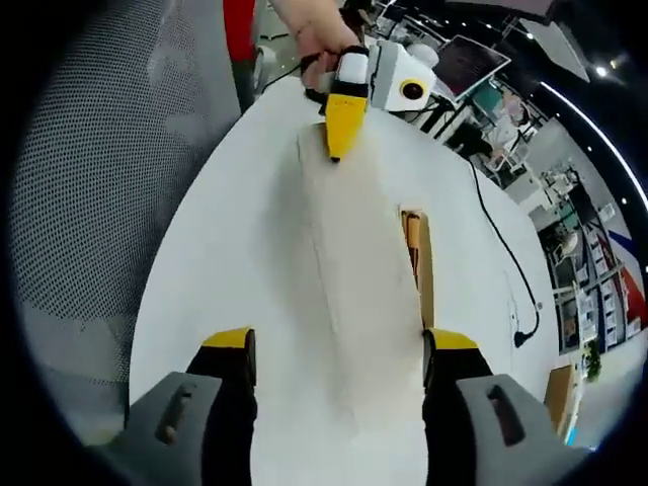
range the tray @ x=416, y=258 to point x=411, y=172: 7.8 in
estimated depth of the tray @ x=416, y=258: 9.7 in
front-most of point x=370, y=350, point x=479, y=163: point x=370, y=350
more distant of point x=179, y=153 / point x=185, y=345: point x=179, y=153
point x=487, y=246 depth estimate: 14.7 in
nearest pick (point x=279, y=224, point x=411, y=172): point x=279, y=224
